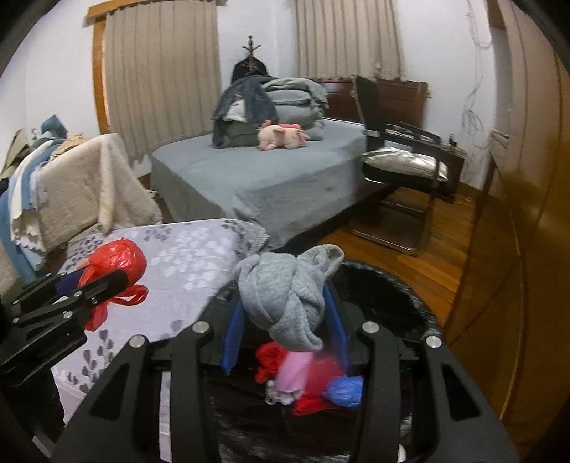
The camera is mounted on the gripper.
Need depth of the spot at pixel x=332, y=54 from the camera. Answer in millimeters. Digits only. 1881
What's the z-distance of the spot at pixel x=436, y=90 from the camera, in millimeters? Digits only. 1366
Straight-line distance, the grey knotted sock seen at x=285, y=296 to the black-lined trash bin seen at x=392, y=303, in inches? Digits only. 11.0
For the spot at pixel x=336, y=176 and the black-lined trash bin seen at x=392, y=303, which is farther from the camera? spot at pixel x=336, y=176
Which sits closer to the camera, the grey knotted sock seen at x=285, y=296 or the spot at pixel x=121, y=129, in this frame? grey knotted sock seen at x=285, y=296
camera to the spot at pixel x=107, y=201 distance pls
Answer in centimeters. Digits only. 48.6
